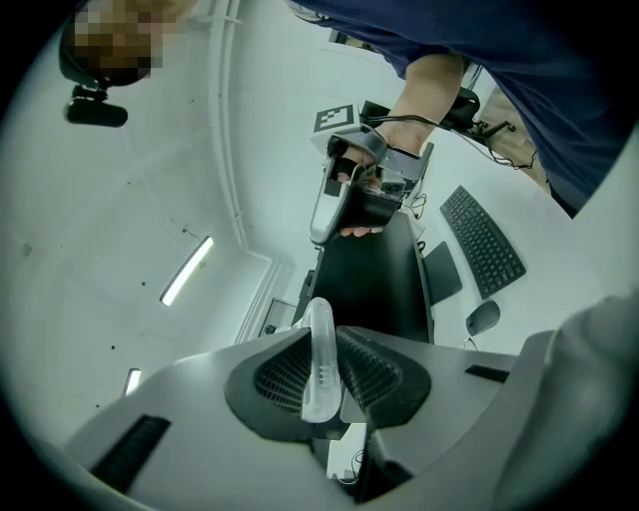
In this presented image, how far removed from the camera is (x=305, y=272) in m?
3.994

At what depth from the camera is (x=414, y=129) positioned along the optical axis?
5.72 inches

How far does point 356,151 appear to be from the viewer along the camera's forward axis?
158 millimetres

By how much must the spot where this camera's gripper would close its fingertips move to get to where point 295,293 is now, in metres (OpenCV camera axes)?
(-0.634, 0.922, 3.506)

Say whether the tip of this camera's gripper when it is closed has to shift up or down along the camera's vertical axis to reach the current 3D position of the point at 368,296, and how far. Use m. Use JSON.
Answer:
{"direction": "down", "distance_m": 0.048}

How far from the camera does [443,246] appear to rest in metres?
0.471

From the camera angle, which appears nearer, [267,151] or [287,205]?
[267,151]

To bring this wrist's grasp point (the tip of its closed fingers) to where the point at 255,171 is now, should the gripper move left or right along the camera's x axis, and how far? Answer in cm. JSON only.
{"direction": "left", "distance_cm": 108.6}

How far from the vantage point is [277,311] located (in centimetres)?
331.7

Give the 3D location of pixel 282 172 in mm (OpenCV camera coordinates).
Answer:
(-597, -1282, 2137)

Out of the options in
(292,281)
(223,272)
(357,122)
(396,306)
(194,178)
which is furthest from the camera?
(292,281)

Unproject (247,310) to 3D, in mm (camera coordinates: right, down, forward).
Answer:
(-1399, 1081, 2616)

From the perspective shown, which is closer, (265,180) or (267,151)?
(267,151)

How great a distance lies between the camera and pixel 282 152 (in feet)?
6.204

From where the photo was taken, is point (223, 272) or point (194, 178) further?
point (223, 272)

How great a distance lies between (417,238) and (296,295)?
10.871 ft

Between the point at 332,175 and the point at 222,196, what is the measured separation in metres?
3.418

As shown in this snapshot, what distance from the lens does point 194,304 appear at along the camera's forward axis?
251.4 centimetres

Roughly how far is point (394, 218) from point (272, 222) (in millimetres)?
2810

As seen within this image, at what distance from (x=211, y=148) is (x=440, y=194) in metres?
3.090

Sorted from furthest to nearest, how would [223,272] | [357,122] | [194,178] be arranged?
1. [223,272]
2. [194,178]
3. [357,122]

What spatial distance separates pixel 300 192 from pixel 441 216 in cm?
219.1

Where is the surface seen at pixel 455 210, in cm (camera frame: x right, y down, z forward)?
(49.7, -16.3, 43.3)

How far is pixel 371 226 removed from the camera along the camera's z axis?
0.189 meters

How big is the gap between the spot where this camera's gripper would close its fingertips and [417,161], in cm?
19.1

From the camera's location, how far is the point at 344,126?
0.468 feet

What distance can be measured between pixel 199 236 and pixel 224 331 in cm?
192.5
